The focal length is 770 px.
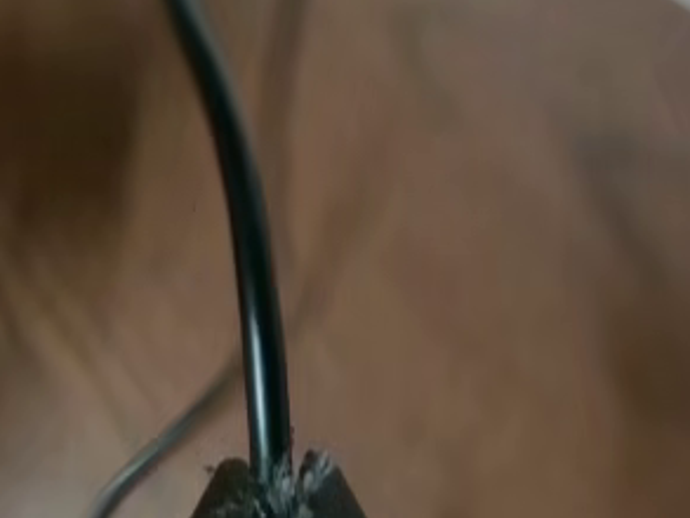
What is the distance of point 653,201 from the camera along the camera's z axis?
0.344m

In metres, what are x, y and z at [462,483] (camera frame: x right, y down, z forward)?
(0.045, 0.088, 0.307)

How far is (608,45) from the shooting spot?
1.207 ft

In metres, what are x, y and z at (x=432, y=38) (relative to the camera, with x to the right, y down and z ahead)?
(0.041, -0.105, 0.369)

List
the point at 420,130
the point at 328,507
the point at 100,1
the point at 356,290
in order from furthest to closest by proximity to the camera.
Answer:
the point at 100,1 → the point at 420,130 → the point at 356,290 → the point at 328,507

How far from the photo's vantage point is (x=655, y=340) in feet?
1.067

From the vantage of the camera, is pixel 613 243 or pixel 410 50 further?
pixel 410 50

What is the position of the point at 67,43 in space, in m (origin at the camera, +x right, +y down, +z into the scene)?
(-0.139, -0.108, 0.369)

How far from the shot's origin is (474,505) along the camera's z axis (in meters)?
0.305

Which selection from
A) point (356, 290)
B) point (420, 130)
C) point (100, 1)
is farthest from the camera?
point (100, 1)

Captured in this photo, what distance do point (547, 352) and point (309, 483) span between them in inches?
9.97

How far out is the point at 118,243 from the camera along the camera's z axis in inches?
13.25

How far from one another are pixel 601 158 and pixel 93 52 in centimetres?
24.5

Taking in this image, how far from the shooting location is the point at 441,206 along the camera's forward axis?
34.3 centimetres

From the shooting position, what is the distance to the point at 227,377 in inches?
12.54

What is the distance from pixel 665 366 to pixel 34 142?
29.6 cm

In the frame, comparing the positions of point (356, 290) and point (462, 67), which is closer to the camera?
point (356, 290)

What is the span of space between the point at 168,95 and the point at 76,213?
72mm

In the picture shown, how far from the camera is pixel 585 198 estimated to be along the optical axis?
0.344 metres

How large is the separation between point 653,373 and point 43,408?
252 mm

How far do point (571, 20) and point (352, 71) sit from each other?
0.106 m

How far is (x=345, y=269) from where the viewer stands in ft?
1.094

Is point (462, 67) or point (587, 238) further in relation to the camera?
point (462, 67)
